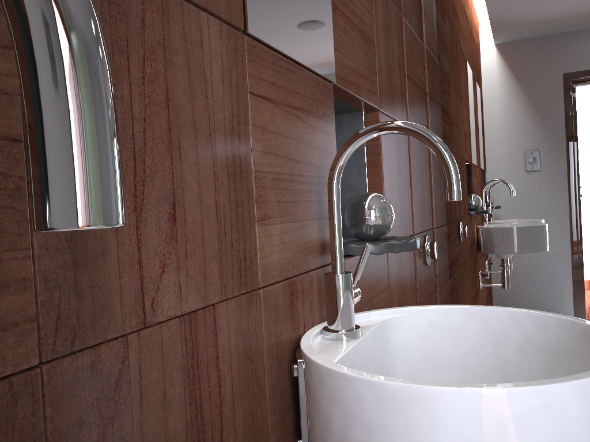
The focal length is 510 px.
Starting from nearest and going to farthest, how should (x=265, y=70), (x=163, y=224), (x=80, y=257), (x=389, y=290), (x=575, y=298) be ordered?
(x=80, y=257) → (x=163, y=224) → (x=265, y=70) → (x=389, y=290) → (x=575, y=298)

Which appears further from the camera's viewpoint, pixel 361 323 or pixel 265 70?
pixel 361 323

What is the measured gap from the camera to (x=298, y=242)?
0.75 m

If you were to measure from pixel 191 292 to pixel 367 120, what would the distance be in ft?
2.70

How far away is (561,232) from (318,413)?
5.26ft

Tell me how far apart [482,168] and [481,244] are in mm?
295

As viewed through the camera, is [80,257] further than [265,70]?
No

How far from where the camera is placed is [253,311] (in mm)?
620

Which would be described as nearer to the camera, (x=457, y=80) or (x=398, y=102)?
(x=398, y=102)

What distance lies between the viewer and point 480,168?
199 centimetres

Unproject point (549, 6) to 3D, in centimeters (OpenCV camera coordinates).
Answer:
(93, -79, 187)

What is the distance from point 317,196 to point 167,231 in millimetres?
384

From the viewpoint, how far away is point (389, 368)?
866 mm

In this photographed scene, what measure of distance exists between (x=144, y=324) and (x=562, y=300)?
1.84 meters

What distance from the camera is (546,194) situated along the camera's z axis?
6.24 feet

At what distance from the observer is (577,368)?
28.9 inches

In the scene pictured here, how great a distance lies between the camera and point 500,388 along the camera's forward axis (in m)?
0.49

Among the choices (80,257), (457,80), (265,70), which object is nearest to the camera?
(80,257)

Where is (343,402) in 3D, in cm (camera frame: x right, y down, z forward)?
(5, 20, 57)

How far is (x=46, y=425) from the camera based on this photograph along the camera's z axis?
14.0 inches

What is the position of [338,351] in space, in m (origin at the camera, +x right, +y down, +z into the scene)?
(0.06, 0.17, 0.68)

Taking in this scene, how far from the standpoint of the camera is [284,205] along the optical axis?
0.71 metres

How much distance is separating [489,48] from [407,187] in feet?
2.89
